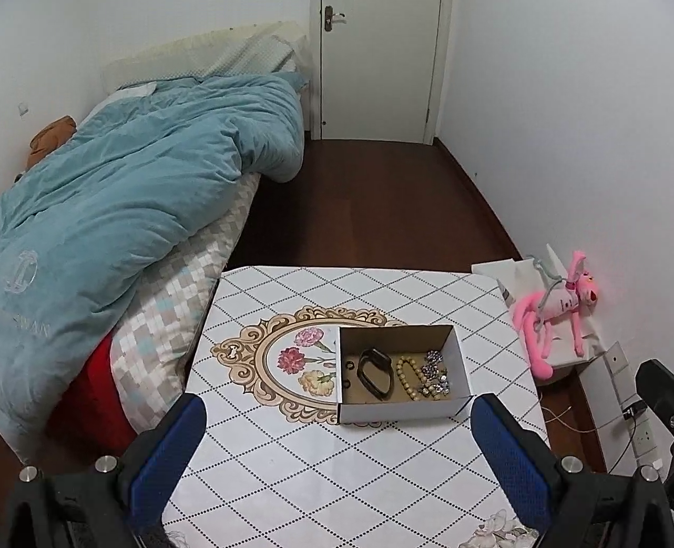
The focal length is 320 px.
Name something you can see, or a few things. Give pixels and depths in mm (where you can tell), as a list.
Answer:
- pink plush (557, 309): 821 mm
- beige bead string (412, 378)
- black bangle (376, 373)
- box (399, 409): 384 mm
- table (281, 512): 319 mm
- shut door (381, 38): 1738 mm

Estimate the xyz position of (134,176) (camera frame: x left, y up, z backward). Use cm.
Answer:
(41.8, 21.2, -55.6)

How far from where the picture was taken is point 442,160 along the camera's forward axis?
2126 mm

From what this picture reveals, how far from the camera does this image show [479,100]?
4.882 feet

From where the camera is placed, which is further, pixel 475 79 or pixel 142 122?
pixel 475 79

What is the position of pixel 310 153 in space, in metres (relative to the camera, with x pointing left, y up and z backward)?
(0.177, 0.827, -2.107)

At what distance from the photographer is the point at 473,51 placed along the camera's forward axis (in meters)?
1.422

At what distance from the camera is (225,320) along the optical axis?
538 mm

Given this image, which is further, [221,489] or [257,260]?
[257,260]

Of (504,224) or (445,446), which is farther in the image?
(504,224)

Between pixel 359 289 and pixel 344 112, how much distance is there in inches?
77.23

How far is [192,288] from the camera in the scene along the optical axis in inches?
22.52

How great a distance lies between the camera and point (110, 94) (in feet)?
5.615

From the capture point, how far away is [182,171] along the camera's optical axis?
592mm

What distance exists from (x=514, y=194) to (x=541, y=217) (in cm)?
23.9

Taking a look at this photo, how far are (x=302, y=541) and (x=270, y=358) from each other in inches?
11.07

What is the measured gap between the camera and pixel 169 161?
631 millimetres

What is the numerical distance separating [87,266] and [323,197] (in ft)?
4.502
